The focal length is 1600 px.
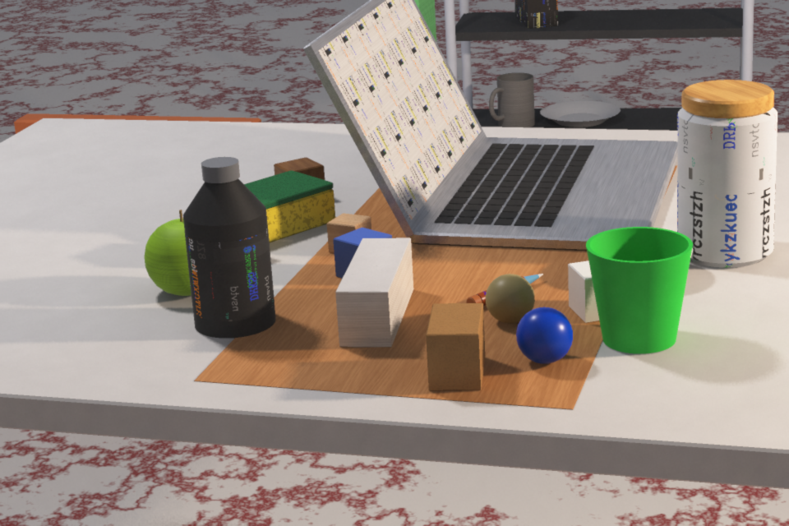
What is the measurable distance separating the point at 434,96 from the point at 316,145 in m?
0.202

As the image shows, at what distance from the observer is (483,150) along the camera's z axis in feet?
5.623

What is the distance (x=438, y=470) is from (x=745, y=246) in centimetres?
114.9

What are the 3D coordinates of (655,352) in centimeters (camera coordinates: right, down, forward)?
(19.9, 6.9, 122.1)

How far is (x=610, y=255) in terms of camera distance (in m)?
1.252

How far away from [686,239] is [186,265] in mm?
422

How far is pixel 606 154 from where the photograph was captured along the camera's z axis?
1.674 meters

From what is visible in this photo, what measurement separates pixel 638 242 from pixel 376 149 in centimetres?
31.6

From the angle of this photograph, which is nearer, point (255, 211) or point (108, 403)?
point (108, 403)

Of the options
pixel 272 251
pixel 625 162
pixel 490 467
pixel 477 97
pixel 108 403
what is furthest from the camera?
pixel 477 97

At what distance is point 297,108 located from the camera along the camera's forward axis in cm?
456.3

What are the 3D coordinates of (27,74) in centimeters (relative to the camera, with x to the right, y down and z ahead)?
(-118.5, -60.9, 516.1)

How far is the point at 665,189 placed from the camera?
1.574 m

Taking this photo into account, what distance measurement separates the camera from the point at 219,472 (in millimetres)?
2480

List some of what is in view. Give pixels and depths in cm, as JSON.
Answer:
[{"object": "ball", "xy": [509, 297], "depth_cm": 126.7}, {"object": "block", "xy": [375, 292], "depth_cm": 124.3}]

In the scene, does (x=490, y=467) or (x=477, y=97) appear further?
(x=477, y=97)

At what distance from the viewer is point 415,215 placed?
1.497 meters

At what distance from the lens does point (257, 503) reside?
2.379m
